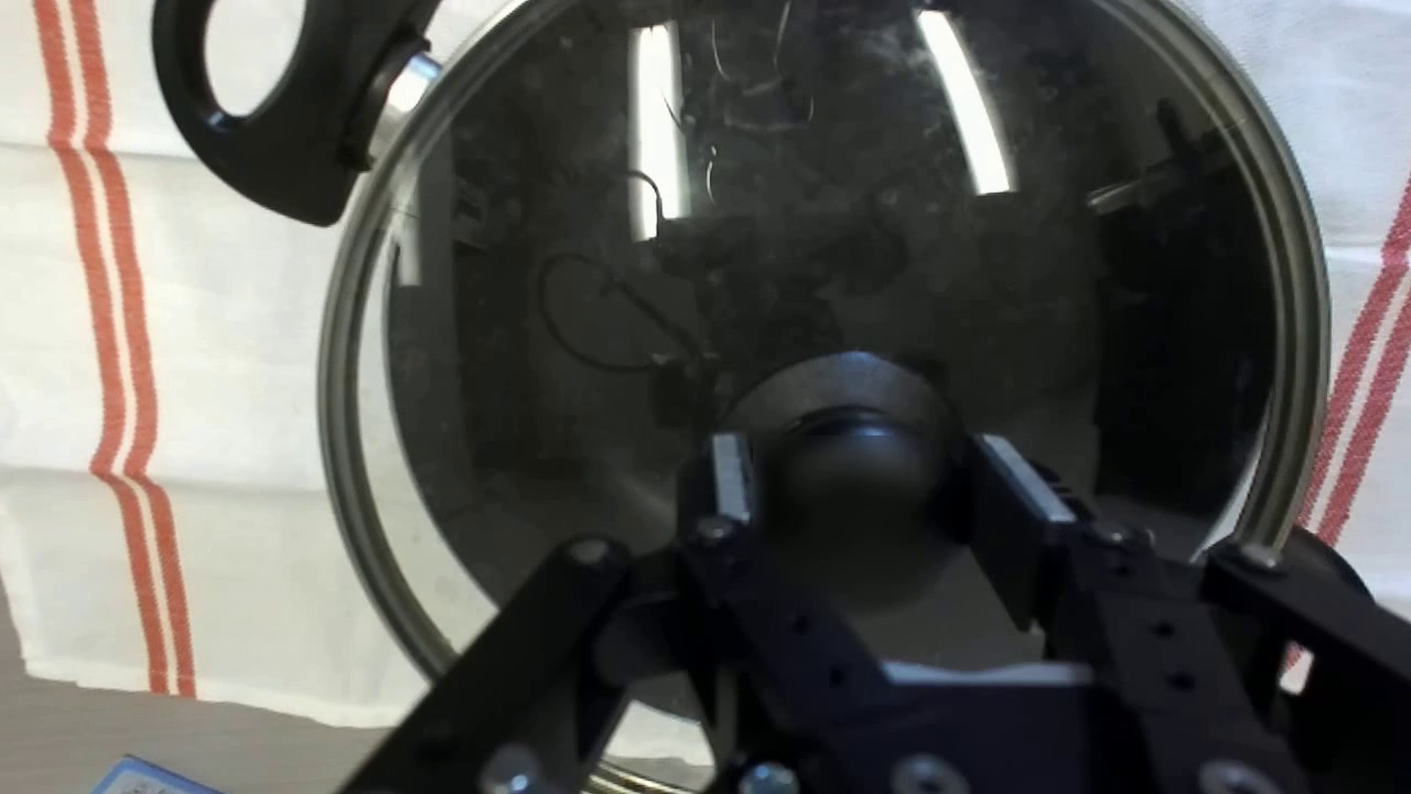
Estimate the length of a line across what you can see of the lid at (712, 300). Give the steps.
True size ≈ 24.5 cm
Edges: (324, 360), (1307, 209)
Size in the image = √((1307 − 324)² + (360 − 209)²) = 995 px
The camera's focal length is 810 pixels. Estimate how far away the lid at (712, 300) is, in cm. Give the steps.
Depth = focal length × true size / size in the image = 810 × 24.5 / 995 = 19.9 cm
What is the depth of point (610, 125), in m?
0.194
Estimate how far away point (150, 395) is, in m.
0.388
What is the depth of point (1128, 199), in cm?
19.6
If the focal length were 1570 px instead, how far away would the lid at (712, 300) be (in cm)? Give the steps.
Depth = focal length × true size / size in the image = 1570 × 24.5 / 995 = 38.7 cm
